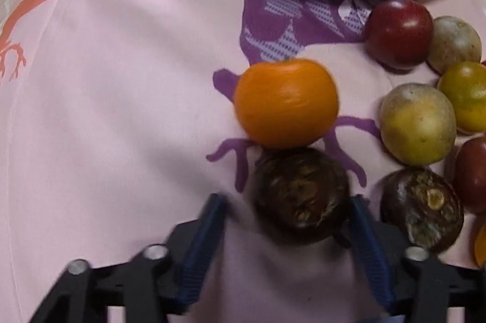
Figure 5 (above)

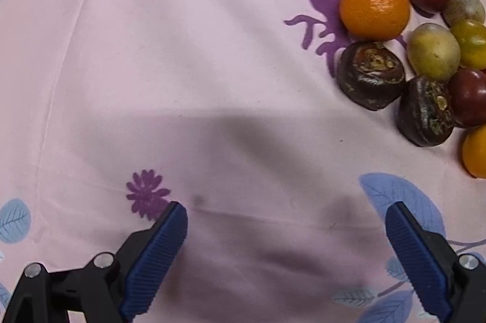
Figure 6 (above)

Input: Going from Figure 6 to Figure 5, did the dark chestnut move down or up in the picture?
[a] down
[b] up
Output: a
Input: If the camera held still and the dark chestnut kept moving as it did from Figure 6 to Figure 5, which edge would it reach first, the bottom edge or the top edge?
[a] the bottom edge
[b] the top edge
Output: a
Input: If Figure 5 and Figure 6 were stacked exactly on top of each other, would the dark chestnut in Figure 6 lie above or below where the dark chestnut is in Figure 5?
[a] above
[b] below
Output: a
